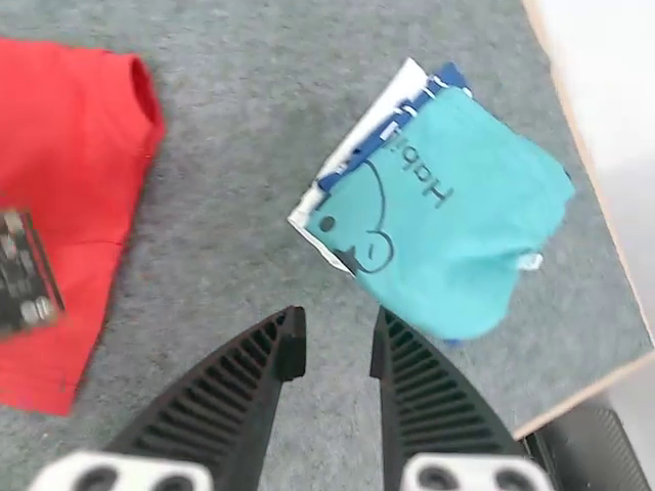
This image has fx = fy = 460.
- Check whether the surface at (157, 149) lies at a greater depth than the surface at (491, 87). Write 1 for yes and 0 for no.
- 0
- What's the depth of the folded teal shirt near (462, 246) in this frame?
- 31.6 centimeters
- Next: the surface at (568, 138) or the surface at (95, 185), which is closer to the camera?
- The surface at (95, 185)
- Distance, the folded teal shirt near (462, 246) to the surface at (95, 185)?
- 23.3 centimeters
